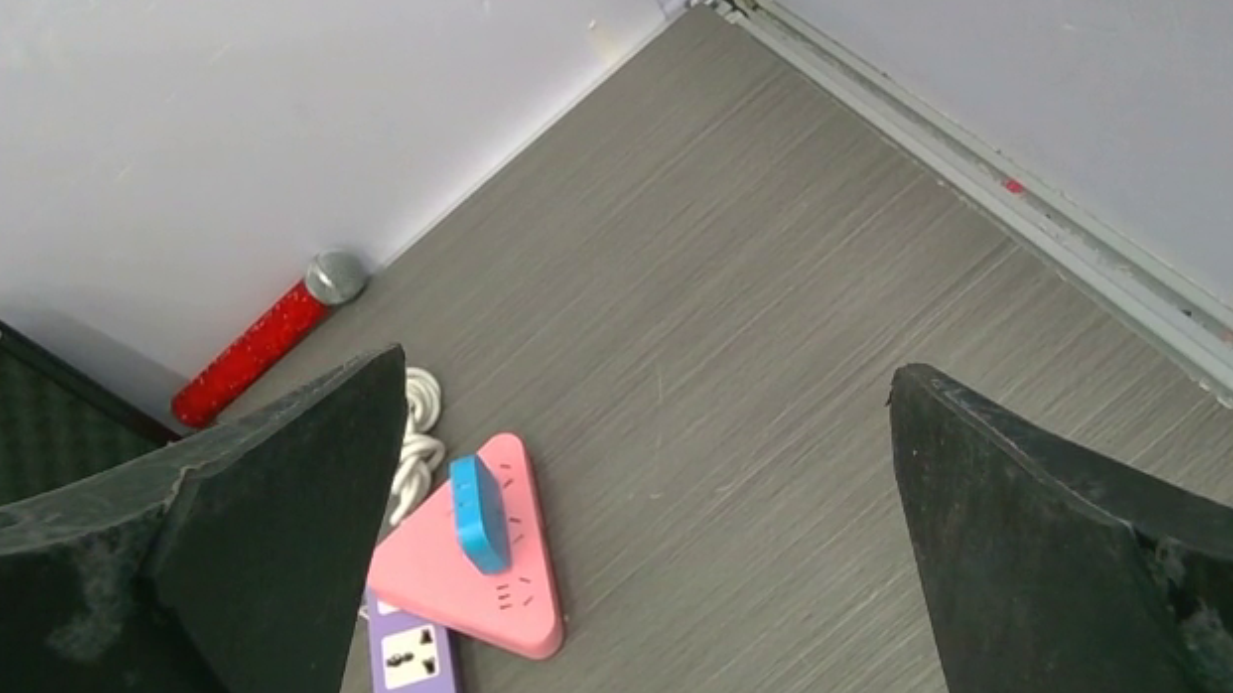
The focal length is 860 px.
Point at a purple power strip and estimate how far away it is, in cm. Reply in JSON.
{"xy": [413, 672], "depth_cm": 53.7}
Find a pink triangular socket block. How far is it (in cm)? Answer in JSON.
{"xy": [425, 578], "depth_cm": 54.5}
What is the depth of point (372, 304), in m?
0.804
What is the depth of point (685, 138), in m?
0.724
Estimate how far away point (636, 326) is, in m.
0.645
